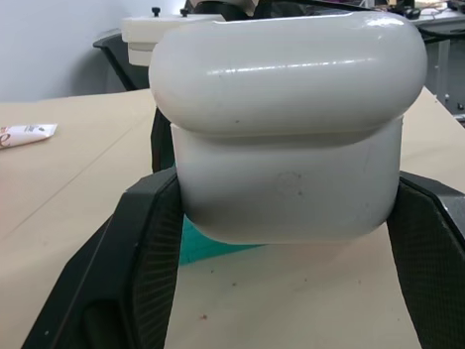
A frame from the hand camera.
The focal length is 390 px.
Compared to 20 millimeters, is the case wider?

Yes.

Quick one: depth of the case?

About 76 millimeters.

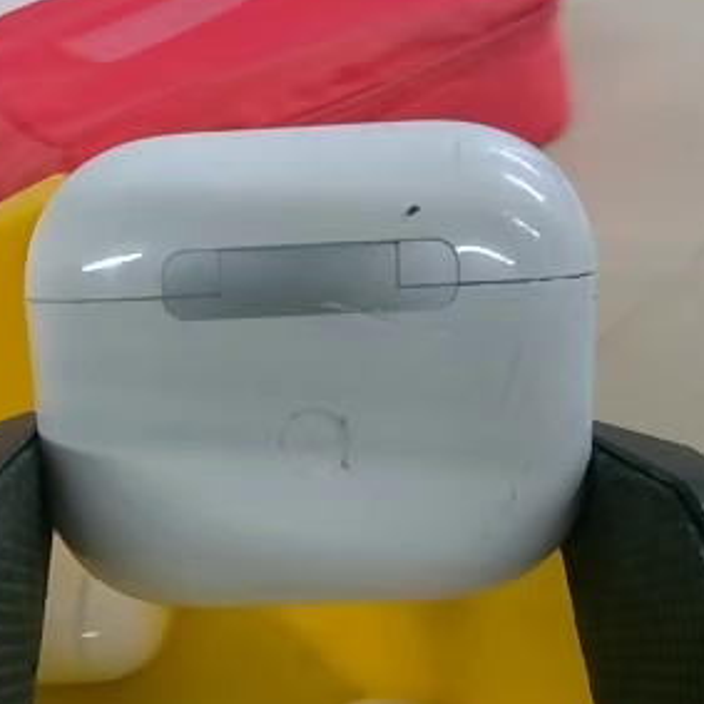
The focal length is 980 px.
Compared to 110 millimeters, is the white case wider?

No.

Quick one: depth of the white case?

About 86 millimeters.

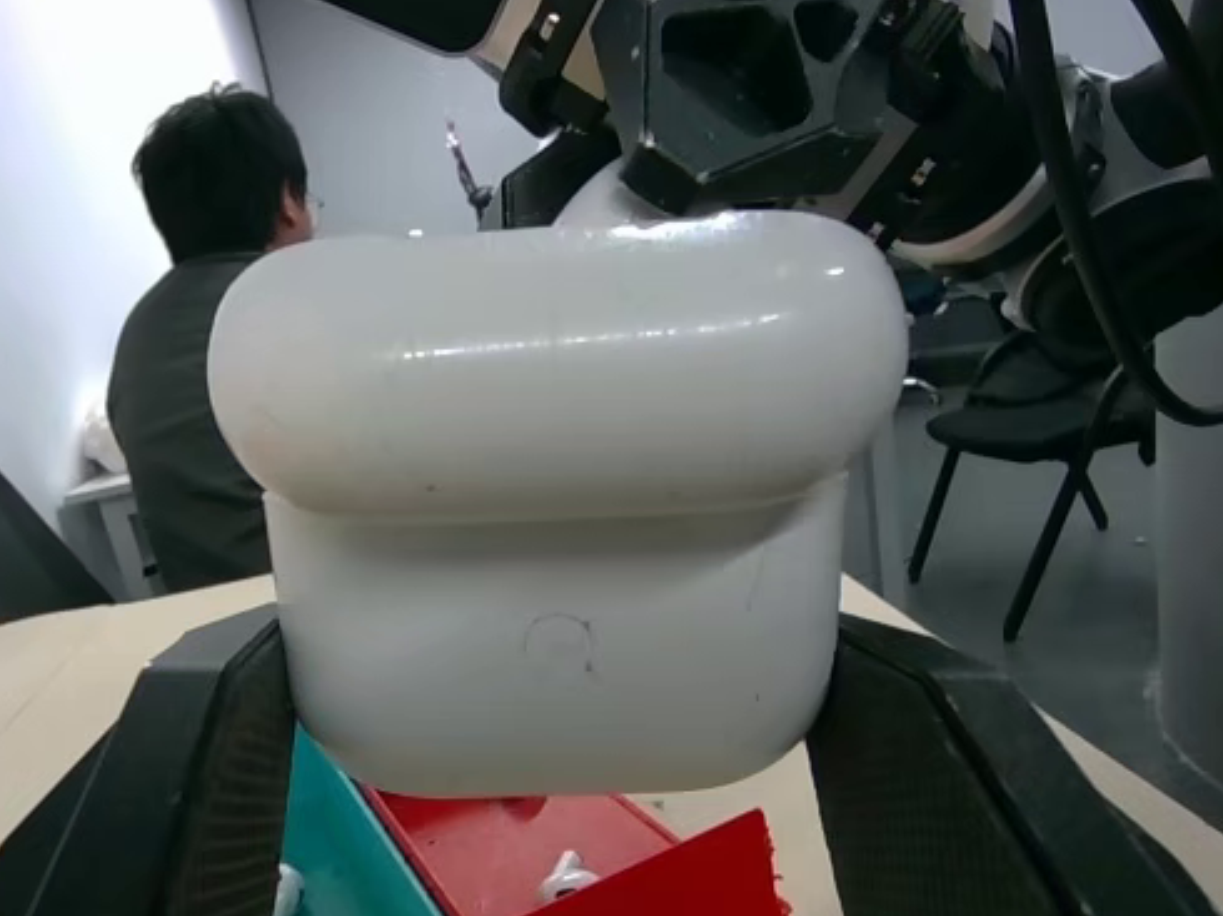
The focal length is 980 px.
Quick one: depth of the white case?

About 82 millimeters.

